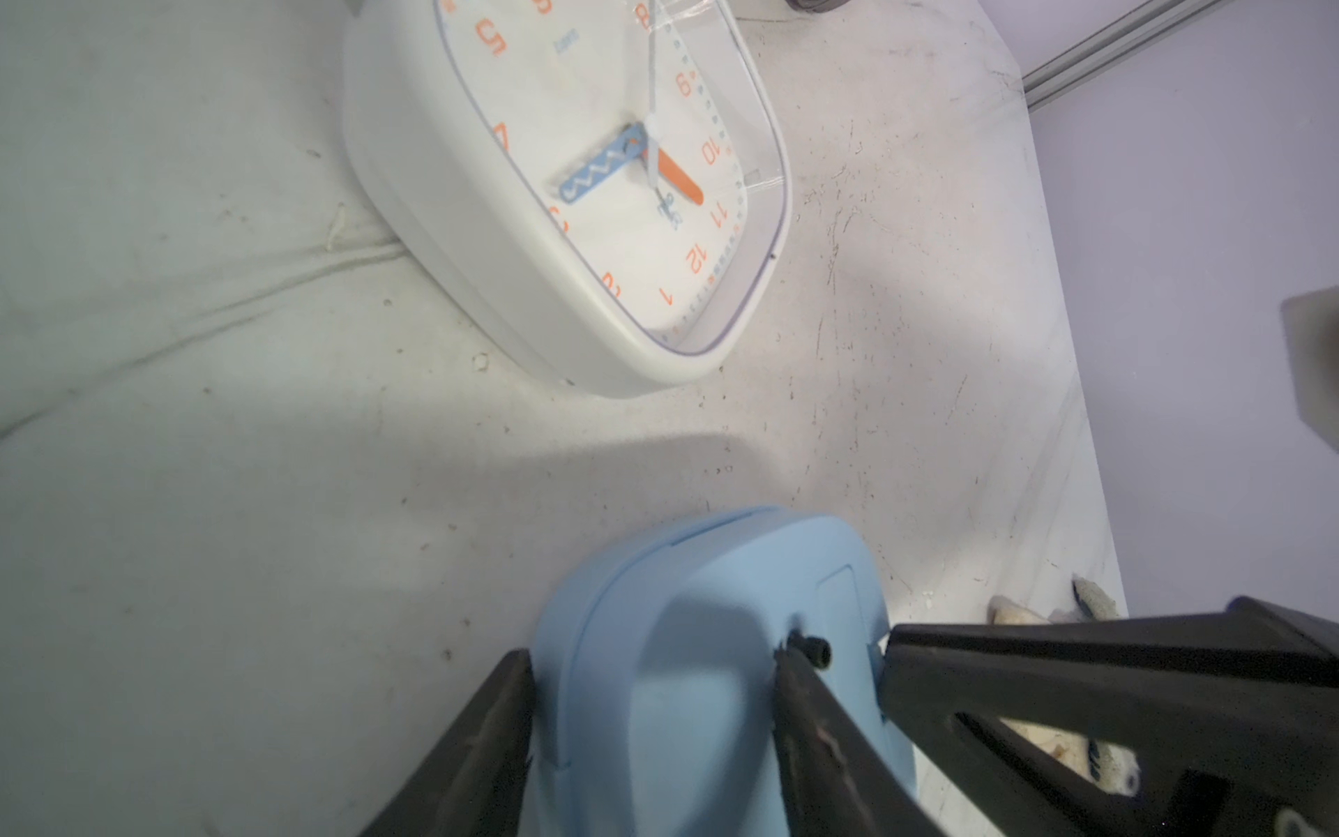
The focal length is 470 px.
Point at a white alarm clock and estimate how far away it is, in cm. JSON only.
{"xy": [518, 106], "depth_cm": 8.6}
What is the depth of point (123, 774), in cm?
6.8
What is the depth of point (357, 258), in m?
0.097
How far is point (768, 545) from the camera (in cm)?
10.3
